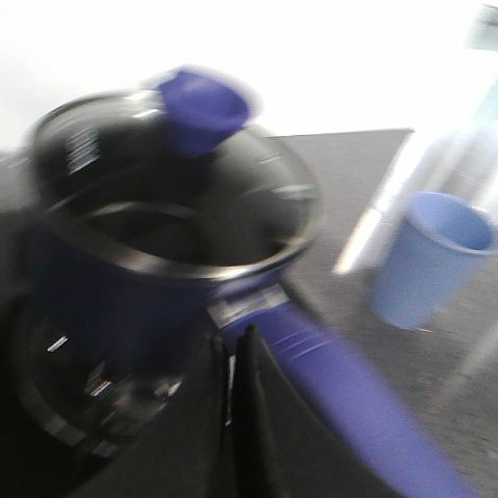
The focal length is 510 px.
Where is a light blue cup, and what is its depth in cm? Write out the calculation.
Position in the image: (427, 277)
Opposite edges: (372, 308), (471, 208)
Apparent size = sqrt((471 - 372)^2 + (308 - 208)^2) = 141 px
Real size: about 12.6 cm
Depth = focal length * real size / apparent size = 510 * 12.6 / 141 = 45.6 cm
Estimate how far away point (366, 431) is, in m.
0.20
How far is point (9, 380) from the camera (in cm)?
33.4
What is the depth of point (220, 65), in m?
0.57
